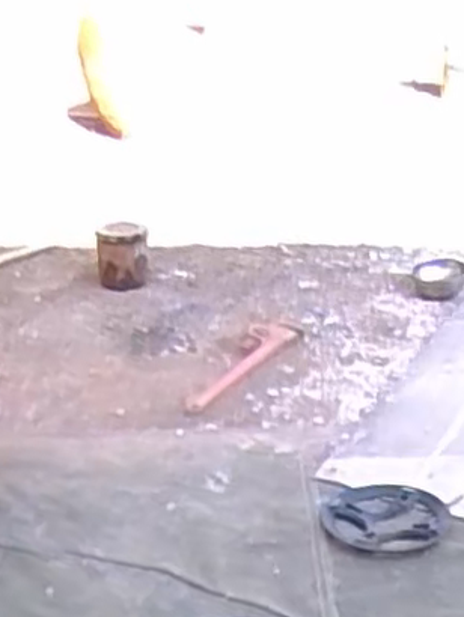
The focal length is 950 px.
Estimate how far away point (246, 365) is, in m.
1.86
